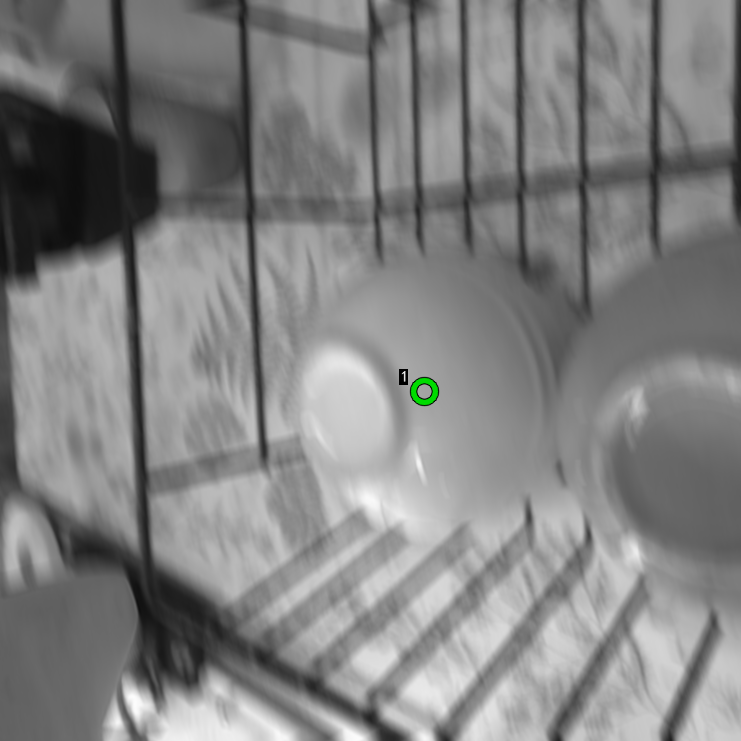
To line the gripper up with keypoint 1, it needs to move 0.6 centimetres left.
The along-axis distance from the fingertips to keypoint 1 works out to 10.3 centimetres.
